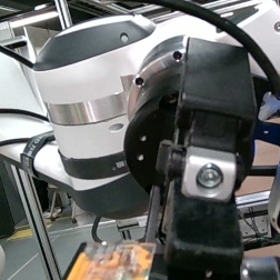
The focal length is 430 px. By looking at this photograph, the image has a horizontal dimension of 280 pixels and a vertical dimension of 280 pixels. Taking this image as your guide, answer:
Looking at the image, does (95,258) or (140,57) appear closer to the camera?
(95,258)

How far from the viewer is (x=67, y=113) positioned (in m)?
0.313

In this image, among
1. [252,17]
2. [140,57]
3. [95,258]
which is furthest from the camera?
[140,57]

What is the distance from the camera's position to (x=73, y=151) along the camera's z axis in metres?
0.325

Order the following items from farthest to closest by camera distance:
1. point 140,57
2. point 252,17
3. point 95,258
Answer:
point 140,57 > point 252,17 > point 95,258

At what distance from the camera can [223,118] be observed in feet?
0.486

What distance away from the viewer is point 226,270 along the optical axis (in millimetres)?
120

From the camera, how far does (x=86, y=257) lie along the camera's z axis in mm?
137

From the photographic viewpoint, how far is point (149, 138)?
0.225m

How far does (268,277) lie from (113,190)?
21.3 cm

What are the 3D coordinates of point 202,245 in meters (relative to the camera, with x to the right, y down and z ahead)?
(0.018, 0.030, 0.122)

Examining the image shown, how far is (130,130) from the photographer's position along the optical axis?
22.8 centimetres

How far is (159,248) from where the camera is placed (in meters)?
0.135

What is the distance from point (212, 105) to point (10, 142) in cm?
34.1

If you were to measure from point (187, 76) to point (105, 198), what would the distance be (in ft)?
0.620

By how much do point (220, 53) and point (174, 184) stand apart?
66 mm

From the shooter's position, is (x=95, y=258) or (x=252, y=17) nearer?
(x=95, y=258)

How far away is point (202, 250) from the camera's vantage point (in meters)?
0.120

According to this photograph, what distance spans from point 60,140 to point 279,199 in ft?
0.592

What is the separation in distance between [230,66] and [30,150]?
0.971 feet

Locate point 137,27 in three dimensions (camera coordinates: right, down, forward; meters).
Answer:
(-0.001, -0.077, 0.299)

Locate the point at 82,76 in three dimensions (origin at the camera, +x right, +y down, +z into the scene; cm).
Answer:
(-3.7, -4.2, 29.7)
